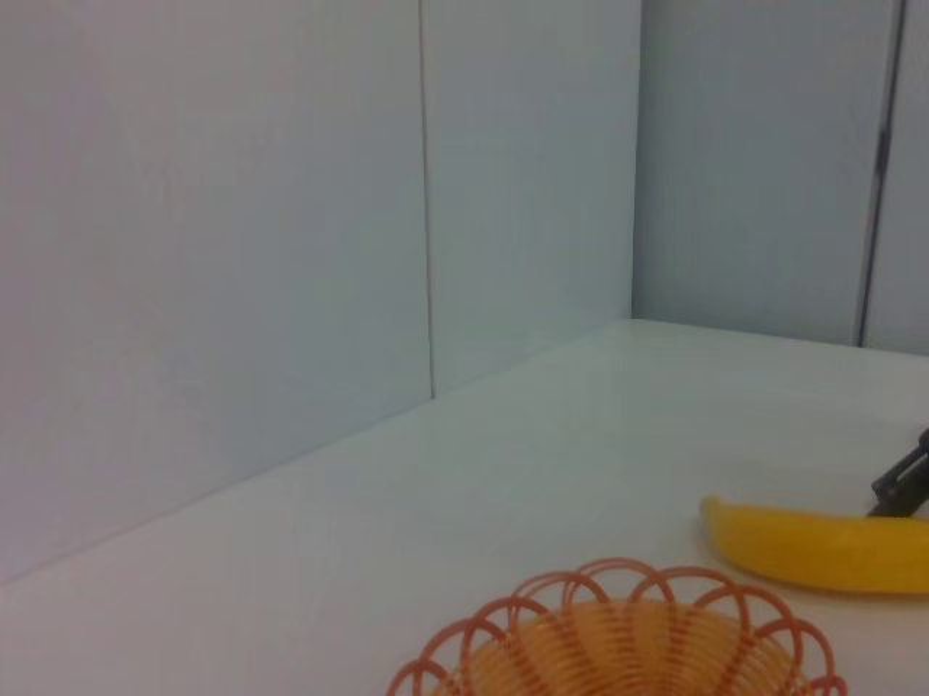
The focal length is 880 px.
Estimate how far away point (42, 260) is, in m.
0.49
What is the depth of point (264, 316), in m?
0.62
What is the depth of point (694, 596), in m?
0.48
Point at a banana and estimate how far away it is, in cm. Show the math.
Pixel: (813, 548)
Edge pixels: (811, 588), (818, 513)
Apparent size = √((818 - 811)² + (588 - 513)²) = 75 px
Actual size ≈ 4.1 cm
Depth = focal length × actual size / apparent size = 880 × 4.1 / 75 = 48.1 cm
